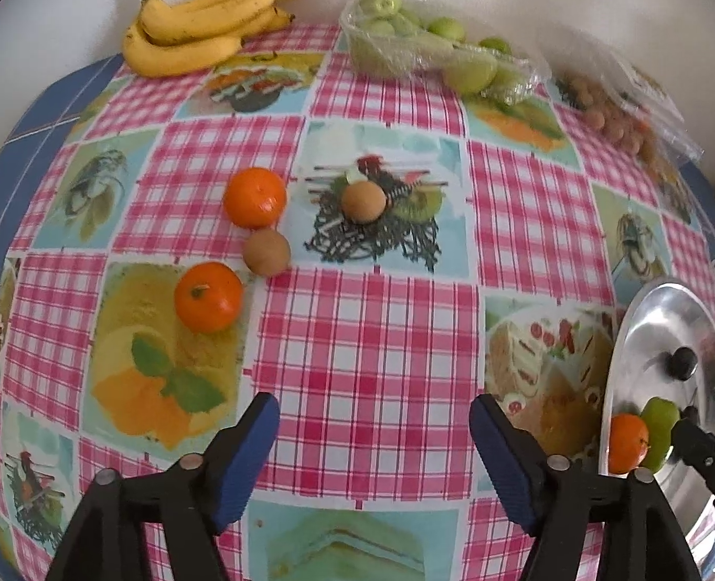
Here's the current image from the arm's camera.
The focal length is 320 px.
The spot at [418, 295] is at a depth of 180 mm.
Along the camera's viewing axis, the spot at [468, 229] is 198 mm out.
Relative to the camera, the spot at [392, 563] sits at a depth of 127 mm.
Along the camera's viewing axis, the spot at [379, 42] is 196 mm out.
